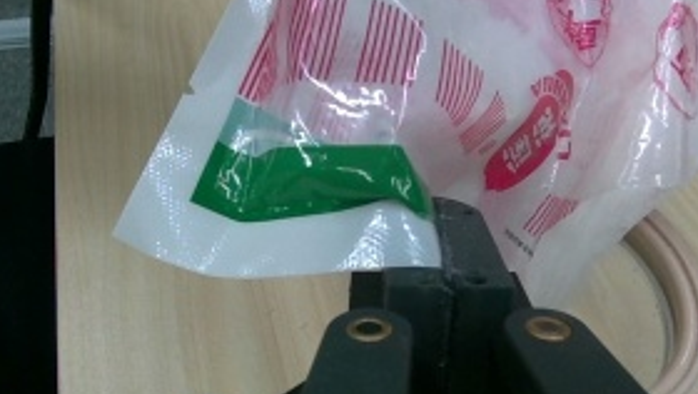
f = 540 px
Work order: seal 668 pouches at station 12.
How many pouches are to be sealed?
668 pouches
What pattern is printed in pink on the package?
It has groups of thin parallel stripes.
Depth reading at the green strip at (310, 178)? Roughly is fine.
4 inches.
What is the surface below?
A light wood-grain tabletop
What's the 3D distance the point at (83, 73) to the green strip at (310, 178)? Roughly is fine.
10 inches.
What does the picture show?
A black gripper holds a clear and white plastic package with pink and green printing above a table.
